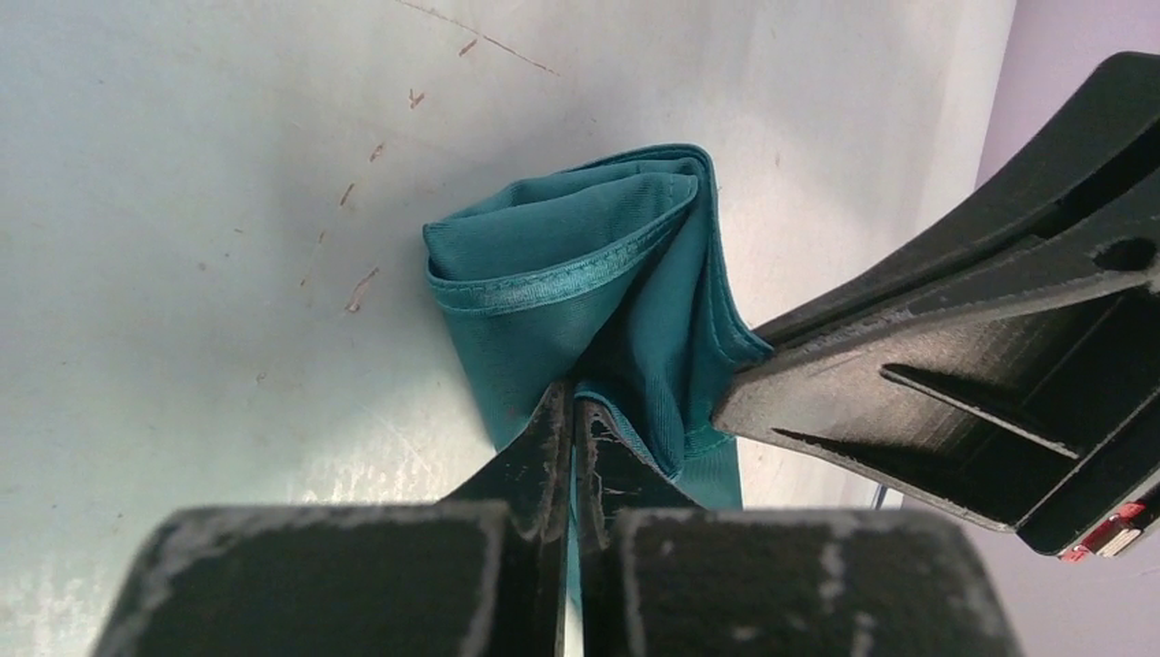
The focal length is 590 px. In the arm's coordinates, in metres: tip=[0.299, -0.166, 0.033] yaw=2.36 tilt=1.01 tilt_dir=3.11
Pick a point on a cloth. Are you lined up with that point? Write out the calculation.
Cloth: pixel (577, 281)
Going straight down, the gripper lands at: (576, 401)
Error right in the picture ≈ -0.008 m
Error up in the picture ≈ 0.033 m
Picture right, in the arm's axes = (cos(yaw), sin(yaw)) = (cos(2.36), sin(2.36)) = (-0.710, 0.704)
Picture up, in the arm's axes = (-sin(yaw), cos(yaw)) = (-0.704, -0.710)
Move = error right × picture right + error up × picture up = -0.008 × (-0.710, 0.704) + 0.033 × (-0.704, -0.710) = (-0.018, -0.029) m
Target = tip + move = (0.299, -0.166) + (-0.018, -0.029) = (0.281, -0.195) m
Distance to move = √((-0.018)² + (-0.029)²) = 0.034 m
Lined up (within 0.02 m)? 0.034 ≥ 0.02, so no
